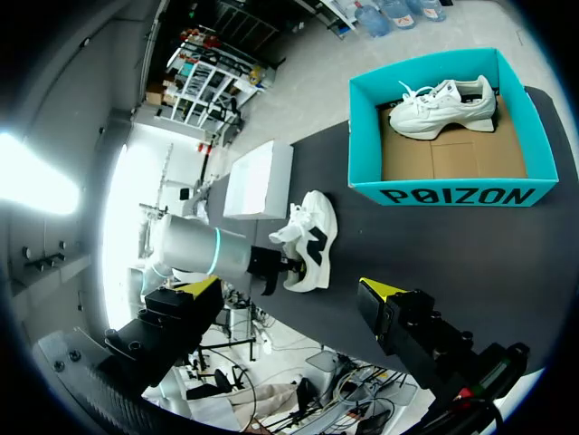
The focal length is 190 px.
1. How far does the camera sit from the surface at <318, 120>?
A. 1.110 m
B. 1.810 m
B. 1.810 m
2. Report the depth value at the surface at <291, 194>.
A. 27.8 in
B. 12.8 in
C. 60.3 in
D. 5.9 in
A. 27.8 in
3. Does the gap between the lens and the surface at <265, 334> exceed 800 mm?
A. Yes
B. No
A. Yes
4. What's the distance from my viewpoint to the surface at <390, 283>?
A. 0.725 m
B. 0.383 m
B. 0.383 m
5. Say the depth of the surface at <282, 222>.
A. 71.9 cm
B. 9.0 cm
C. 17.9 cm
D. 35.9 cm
A. 71.9 cm
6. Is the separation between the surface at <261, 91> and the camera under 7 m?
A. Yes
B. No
A. Yes
